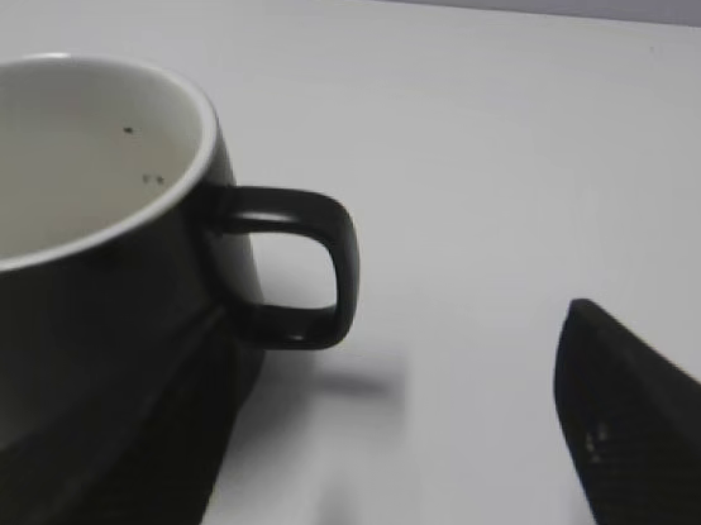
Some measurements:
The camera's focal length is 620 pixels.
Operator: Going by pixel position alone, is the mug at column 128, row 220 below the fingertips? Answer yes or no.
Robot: no
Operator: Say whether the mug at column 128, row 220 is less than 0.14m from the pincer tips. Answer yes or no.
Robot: yes
